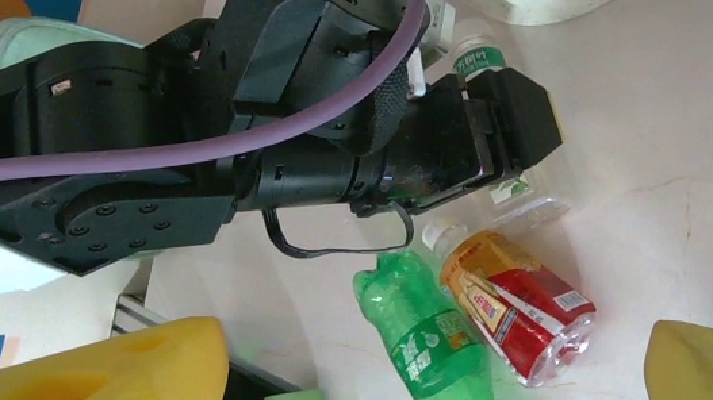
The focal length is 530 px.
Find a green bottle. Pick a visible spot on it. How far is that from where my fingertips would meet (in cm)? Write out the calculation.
Where the fingertips would meet: at (436, 345), depth ~ 9.4 cm
Green bottle: at (439, 358), depth ~ 35.1 cm
Forward = object depth - fingertip depth = 35.1 - 9.4 = 25.7 cm
Right of the fingertips ~ 0.5 cm
Down from the fingertips ~ 10.1 cm
Distance = sqrt(forward**2 + right**2 + down**2) = sqrt(25.7**2 + 0.5**2 + 10.1**2) = 27.6 cm
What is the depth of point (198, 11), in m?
0.781
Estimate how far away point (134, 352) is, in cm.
7.6
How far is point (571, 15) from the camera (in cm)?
39.3
